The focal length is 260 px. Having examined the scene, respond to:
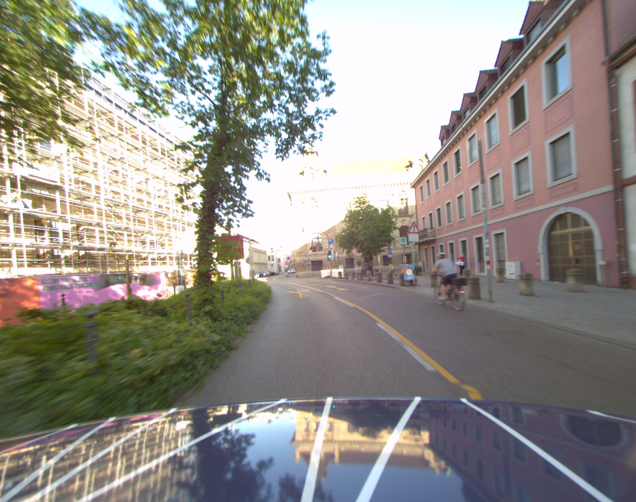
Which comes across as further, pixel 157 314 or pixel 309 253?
pixel 309 253

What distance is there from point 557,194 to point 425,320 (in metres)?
9.78

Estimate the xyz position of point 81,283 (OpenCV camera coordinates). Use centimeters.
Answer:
(-1240, 175, 1424)

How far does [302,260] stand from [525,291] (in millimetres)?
37898

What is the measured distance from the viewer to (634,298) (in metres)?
7.50

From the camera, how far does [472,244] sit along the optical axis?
19.0 m

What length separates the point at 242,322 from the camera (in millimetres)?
7080

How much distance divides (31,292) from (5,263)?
28.5 ft

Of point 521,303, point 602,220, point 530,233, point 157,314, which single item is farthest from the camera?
point 530,233

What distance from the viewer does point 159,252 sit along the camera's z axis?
27076 mm

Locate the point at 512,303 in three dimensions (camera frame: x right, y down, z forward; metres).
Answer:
(6.60, 1.81, 8.38)

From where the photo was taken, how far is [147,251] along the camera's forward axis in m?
25.1

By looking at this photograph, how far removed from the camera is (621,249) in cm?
846

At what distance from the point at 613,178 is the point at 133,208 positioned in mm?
31684

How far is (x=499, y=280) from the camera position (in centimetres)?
1289

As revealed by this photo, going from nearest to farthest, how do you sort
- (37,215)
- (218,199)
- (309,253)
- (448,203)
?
(218,199), (37,215), (448,203), (309,253)

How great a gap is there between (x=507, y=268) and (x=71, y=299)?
76.7 feet

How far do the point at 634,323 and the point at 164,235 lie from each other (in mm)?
33653

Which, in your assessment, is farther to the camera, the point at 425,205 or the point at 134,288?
the point at 425,205

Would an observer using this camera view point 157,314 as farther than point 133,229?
No

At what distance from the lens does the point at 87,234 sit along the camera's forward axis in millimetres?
22396

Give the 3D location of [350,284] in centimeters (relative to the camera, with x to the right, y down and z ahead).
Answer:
(264, 277, 2063)

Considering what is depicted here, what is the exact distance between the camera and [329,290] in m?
16.9
